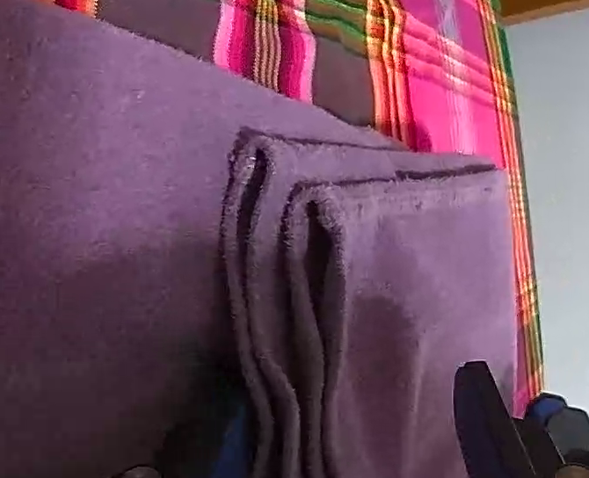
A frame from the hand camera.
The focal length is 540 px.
### From where this photo was taken, how far away is pixel (x=565, y=208), in centimetres?
113.2 centimetres

### Tell me how far it is between pixel (x=265, y=23) and pixel (x=67, y=73). (Unit: centimetres)
8.2 centimetres

### What's the range from the camera to pixel (x=112, y=181), in centimetres?
9.0 centimetres

### Which is farther out, pixel (x=265, y=23) or pixel (x=176, y=305)?
Pixel (x=265, y=23)

### I'd like to know which is nearer the camera: pixel (x=230, y=92) or pixel (x=67, y=73).
Pixel (x=67, y=73)

### What's the camera depth reading for pixel (x=271, y=309), in centimetres?
11.4 centimetres

